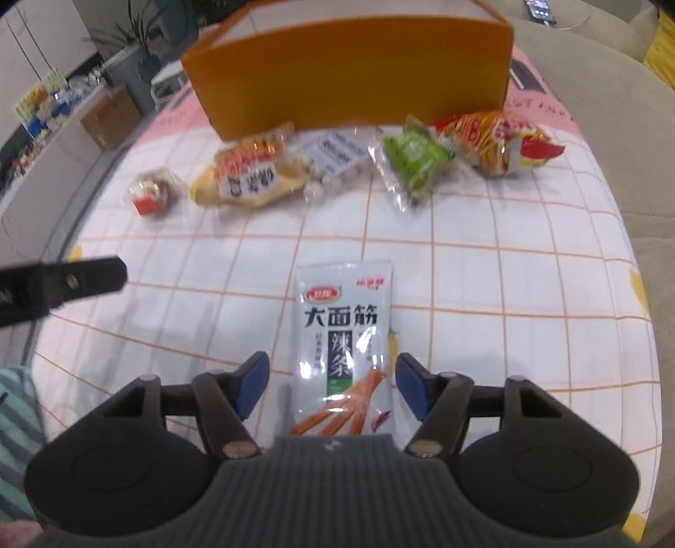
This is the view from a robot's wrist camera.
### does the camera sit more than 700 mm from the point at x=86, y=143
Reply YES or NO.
YES

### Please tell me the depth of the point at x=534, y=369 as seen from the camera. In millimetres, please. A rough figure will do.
160

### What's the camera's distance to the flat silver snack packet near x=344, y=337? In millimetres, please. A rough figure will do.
178

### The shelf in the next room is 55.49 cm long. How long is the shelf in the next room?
55.49 cm

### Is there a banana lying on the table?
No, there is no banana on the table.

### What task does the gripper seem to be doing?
Picking up a snack packet

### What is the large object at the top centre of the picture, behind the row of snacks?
It is an open orange-brown box.

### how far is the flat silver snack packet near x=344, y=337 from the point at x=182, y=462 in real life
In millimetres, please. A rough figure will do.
134

